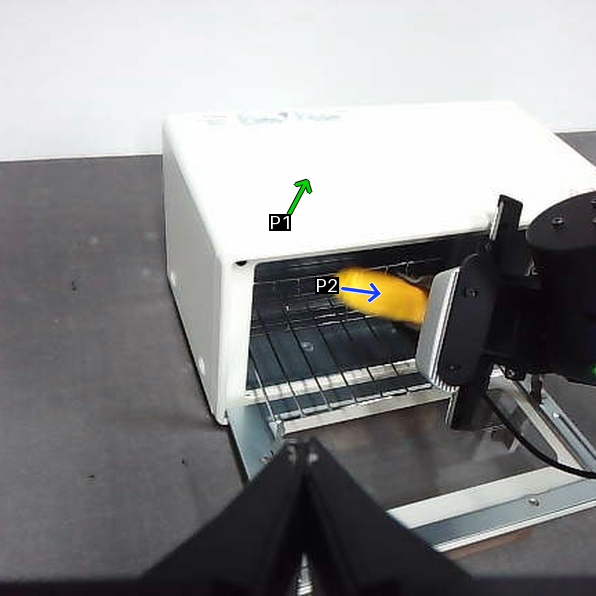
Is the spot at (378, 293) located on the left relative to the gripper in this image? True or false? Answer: False.
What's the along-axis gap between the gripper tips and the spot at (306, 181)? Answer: 38.3 centimeters.
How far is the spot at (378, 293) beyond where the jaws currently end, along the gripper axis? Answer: 32.4 centimeters.
